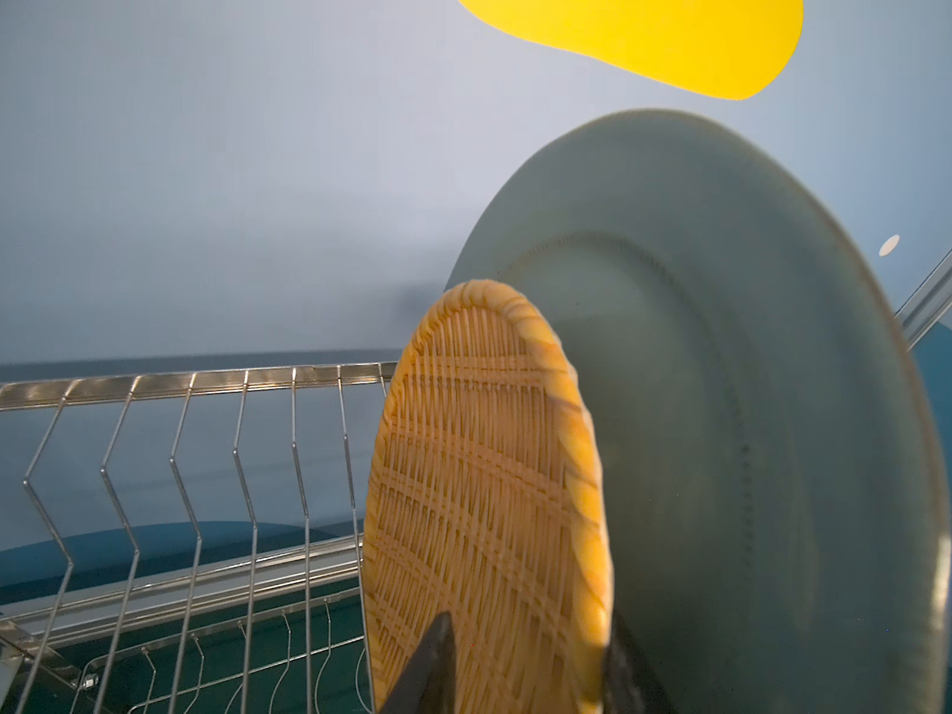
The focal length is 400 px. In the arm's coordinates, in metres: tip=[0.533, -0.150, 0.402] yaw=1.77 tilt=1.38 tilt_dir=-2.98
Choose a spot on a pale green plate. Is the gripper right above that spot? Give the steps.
Pale green plate: pixel (732, 433)
Going straight down, the gripper lands at: (493, 683)
Gap right in the image ~ 0.037 m
Gap up in the image ~ 0.019 m
Image right, in the arm's axes = (cos(yaw), sin(yaw)) = (cos(1.77), sin(1.77)) = (-0.198, 0.980)
Image up, in the arm's axes = (-sin(yaw), cos(yaw)) = (-0.980, -0.198)
Move = gap right * image right + gap up * image up = 0.037 * (-0.198, 0.980) + 0.019 * (-0.980, -0.198) = (-0.026, 0.032) m
Goal = tip + move = (0.533, -0.150) + (-0.026, 0.032) = (0.507, -0.118) m
Length of the move = sqrt((-0.026)**2 + 0.032**2) = 0.041 m
Lined up (within 0.02 m)? 0.041 >= 0.02, so no
